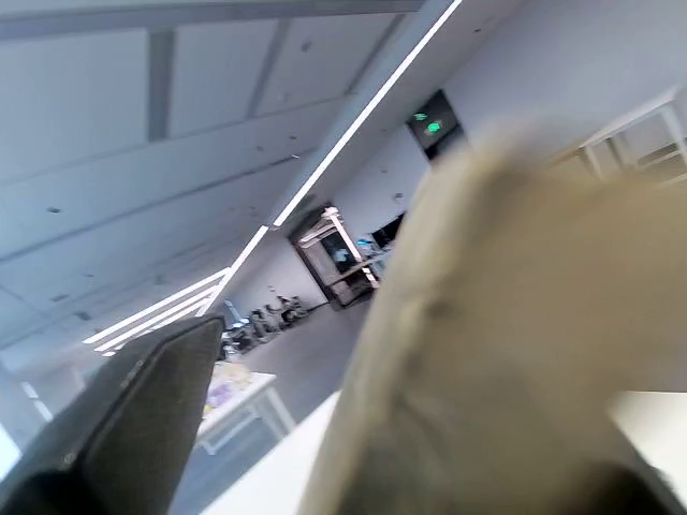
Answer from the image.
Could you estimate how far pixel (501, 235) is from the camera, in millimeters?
56
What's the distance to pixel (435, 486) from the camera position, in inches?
2.0
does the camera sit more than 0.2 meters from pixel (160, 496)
No.
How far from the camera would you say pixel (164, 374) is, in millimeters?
70
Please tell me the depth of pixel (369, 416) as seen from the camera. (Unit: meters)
0.054
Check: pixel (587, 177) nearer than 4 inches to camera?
Yes.
